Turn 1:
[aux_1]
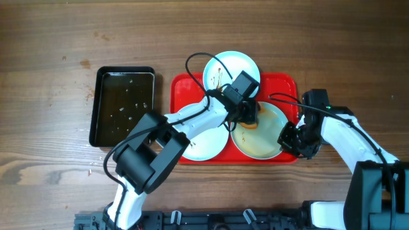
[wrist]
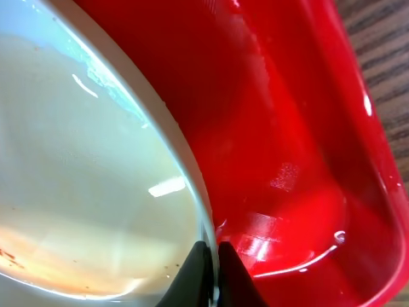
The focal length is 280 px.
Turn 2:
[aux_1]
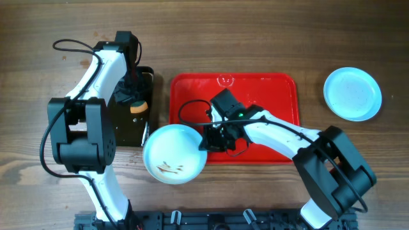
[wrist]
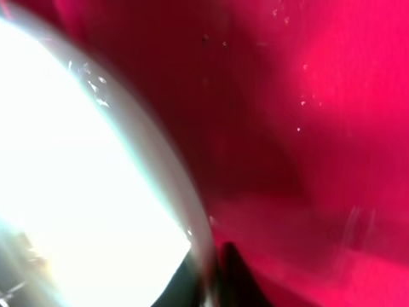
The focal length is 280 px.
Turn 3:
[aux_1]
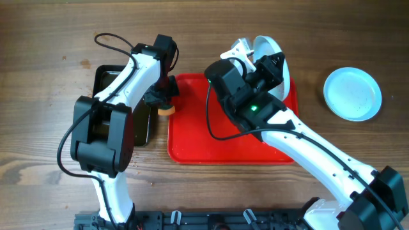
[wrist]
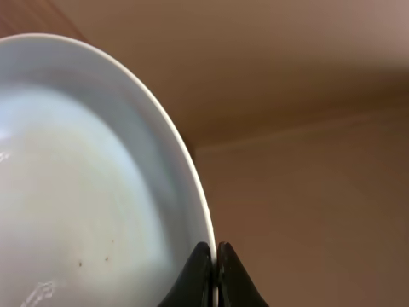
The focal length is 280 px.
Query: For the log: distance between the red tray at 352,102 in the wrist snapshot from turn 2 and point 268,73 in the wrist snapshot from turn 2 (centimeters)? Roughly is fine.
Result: Approximately 2 centimeters.
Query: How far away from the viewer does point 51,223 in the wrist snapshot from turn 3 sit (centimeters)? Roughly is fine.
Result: 12 centimeters or so.
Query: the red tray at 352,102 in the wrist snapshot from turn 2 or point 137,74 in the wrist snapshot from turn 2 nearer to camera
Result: The nearer one is the red tray at 352,102 in the wrist snapshot from turn 2.
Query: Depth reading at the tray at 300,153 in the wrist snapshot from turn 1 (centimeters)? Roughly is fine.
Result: 8 centimeters, roughly.
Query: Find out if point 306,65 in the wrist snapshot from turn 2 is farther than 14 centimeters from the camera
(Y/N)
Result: N.
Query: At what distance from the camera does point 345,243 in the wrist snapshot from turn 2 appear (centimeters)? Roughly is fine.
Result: The depth is 8 centimeters.
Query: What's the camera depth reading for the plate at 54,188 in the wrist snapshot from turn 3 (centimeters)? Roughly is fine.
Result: Close to 11 centimeters.
